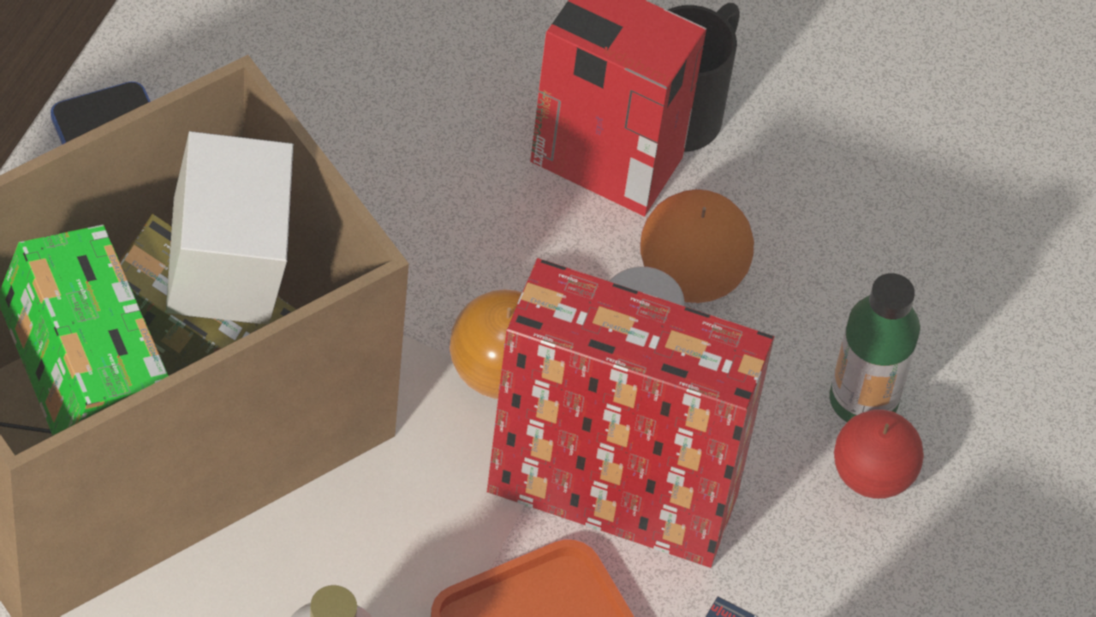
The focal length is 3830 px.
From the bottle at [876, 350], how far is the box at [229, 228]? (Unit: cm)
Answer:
47 cm
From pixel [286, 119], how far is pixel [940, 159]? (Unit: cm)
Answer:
56 cm
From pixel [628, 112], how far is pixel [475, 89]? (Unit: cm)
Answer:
18 cm
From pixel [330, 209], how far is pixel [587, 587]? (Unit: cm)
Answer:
32 cm
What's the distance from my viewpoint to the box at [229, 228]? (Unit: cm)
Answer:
250 cm
